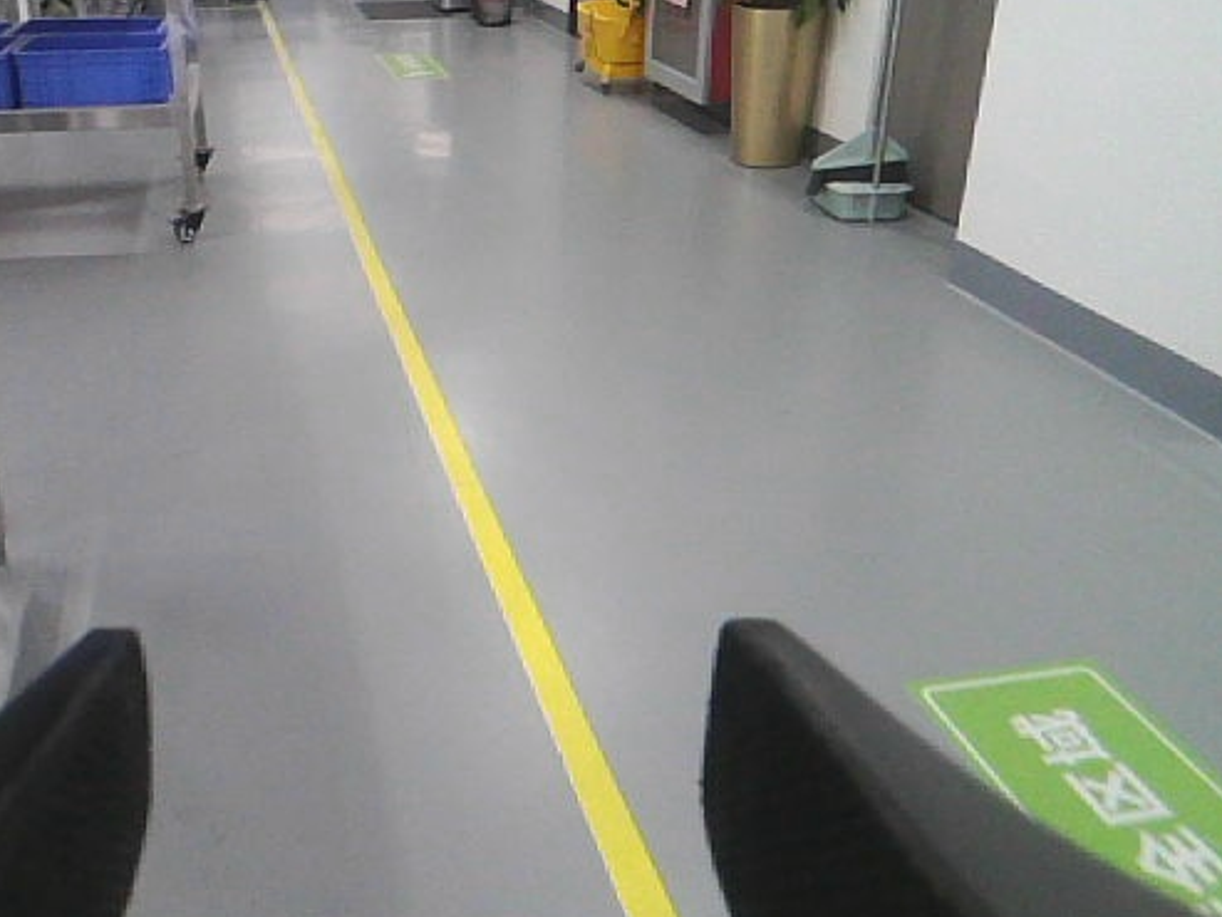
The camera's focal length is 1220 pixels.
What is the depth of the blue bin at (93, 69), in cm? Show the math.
True size ≈ 40.8 cm
Edge pixels: (18, 69), (169, 69)
Size in the image = 169 − 18 = 151 px
Depth = focal length × true size ÷ size in the image = 1220 × 40.8 ÷ 151 = 329.6 cm
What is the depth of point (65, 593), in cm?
191.7
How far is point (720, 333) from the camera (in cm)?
288.1
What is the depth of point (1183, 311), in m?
2.455
